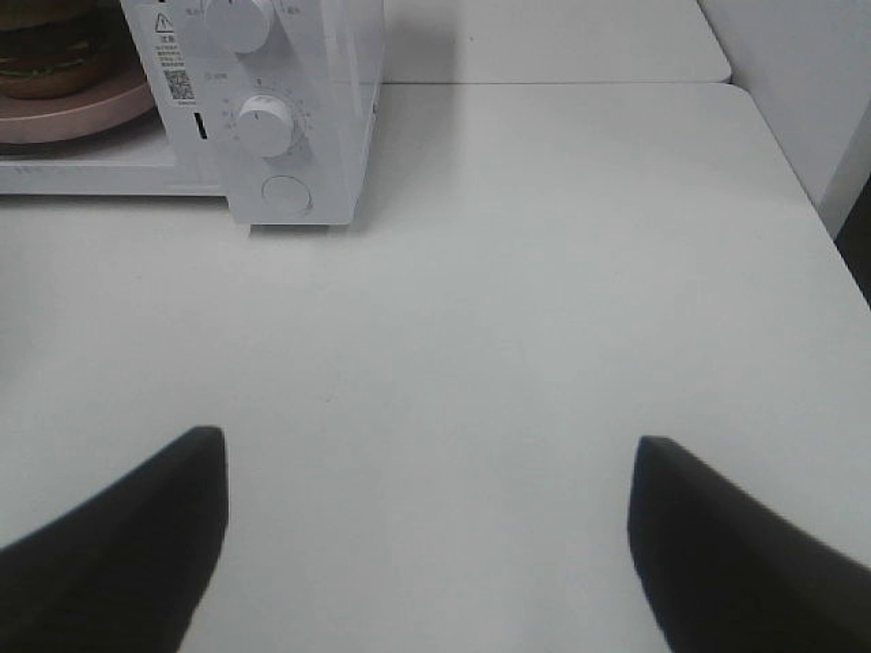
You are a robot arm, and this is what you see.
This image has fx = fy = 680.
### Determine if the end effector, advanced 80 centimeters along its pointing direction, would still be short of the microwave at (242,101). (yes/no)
no

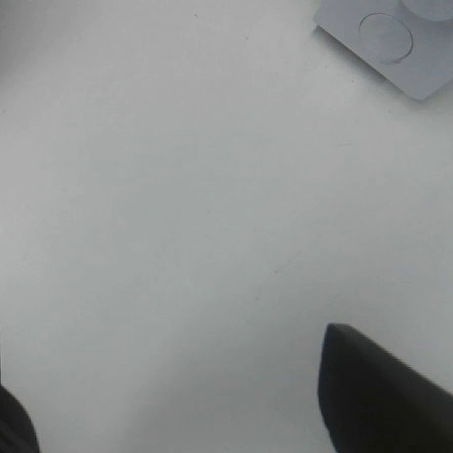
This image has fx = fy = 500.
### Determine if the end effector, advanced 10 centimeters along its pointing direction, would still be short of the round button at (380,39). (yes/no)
yes

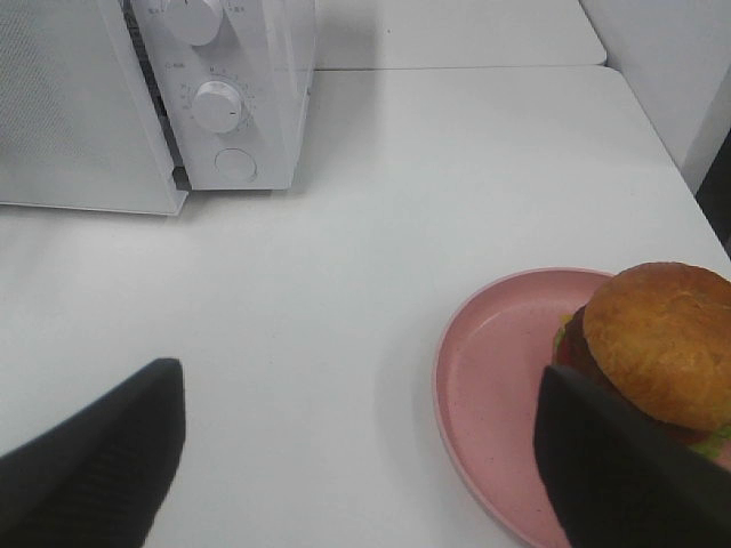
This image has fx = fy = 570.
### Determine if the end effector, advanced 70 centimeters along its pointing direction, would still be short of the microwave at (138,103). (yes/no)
no

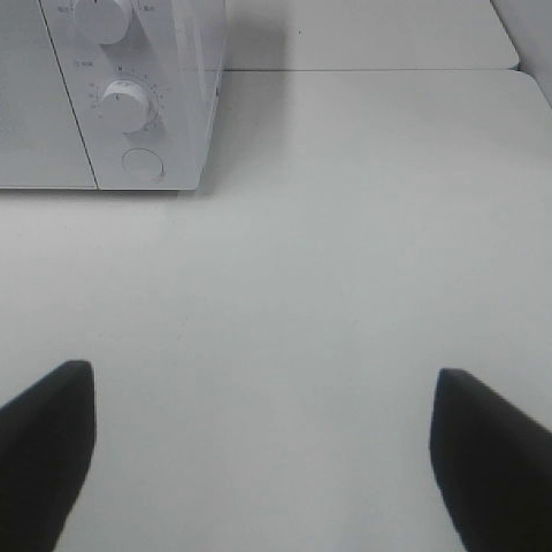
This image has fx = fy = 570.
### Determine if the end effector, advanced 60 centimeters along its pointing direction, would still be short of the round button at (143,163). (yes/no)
no

